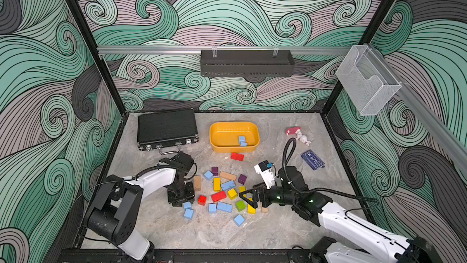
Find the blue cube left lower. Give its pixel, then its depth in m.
(188, 213), 0.840 m
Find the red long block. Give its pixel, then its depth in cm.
(221, 195), 91.1 cm
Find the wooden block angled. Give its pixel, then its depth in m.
(222, 174), 0.976 m
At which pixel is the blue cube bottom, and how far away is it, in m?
(239, 220), 0.824 m
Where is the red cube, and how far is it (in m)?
(202, 200), 0.883 m
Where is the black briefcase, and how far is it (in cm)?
(150, 129), 106.8 cm
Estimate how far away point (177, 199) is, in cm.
79.4
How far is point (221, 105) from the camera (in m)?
1.260
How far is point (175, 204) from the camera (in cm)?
80.9
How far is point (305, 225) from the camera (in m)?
0.836
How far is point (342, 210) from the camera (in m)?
0.551
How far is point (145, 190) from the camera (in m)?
0.518
